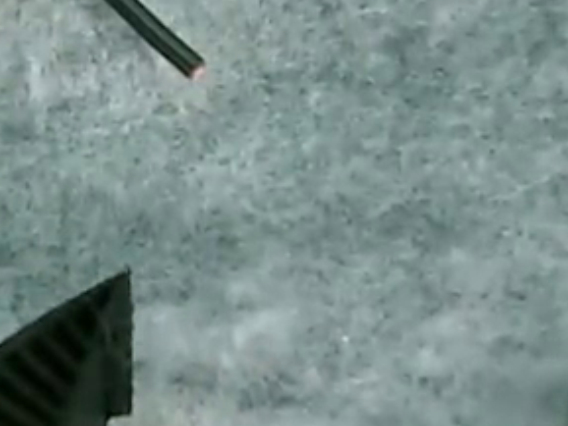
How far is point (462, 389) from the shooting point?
14.0 centimetres

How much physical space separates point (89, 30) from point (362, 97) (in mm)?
41

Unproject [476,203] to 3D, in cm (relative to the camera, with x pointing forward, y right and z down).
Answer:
(13.5, 2.8, -0.2)

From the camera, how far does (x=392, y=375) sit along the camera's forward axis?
13.9 cm

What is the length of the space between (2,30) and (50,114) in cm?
1.4

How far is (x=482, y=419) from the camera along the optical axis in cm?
14.2

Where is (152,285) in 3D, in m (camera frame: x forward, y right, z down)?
(0.134, -0.020, 0.011)

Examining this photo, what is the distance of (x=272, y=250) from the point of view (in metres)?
0.134

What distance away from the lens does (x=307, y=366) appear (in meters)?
0.138

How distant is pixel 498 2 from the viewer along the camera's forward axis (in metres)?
0.130

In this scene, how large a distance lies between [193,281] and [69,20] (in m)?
0.043

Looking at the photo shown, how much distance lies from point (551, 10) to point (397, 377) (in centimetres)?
5.8

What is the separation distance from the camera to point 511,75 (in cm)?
13.2

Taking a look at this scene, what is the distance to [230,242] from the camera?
134mm

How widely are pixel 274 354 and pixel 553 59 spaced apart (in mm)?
59

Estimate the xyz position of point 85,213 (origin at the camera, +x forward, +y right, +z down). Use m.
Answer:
(0.132, -0.030, 0.000)

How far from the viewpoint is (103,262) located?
13.3 cm

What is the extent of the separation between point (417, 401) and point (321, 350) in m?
0.017
